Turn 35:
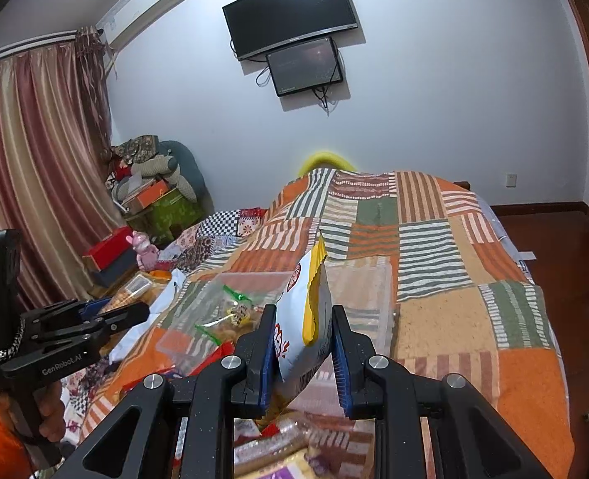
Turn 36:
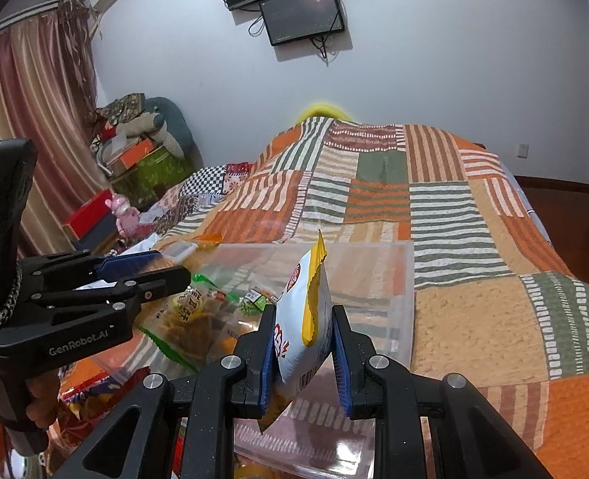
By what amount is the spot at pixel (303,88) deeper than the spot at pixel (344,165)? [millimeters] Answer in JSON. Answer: {"value_mm": 729}
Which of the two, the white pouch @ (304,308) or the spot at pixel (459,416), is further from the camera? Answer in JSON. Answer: {"value": "white pouch @ (304,308)"}
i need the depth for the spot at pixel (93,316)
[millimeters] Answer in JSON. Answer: {"value_mm": 83}
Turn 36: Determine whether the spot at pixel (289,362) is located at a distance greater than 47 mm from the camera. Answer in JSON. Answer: {"value": true}
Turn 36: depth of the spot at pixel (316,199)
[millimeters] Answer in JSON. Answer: {"value_mm": 469}
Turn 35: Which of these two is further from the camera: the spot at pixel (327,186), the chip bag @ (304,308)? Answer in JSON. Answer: {"value": "spot at pixel (327,186)"}
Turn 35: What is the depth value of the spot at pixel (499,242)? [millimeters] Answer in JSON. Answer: {"value_mm": 398}
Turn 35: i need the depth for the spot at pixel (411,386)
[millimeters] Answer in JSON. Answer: {"value_mm": 60}
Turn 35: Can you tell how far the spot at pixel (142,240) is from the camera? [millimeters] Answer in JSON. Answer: {"value_mm": 1036}
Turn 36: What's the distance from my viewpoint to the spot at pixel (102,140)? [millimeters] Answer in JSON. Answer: {"value_mm": 1433}
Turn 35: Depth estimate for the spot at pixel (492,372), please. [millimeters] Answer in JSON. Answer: {"value_mm": 171}
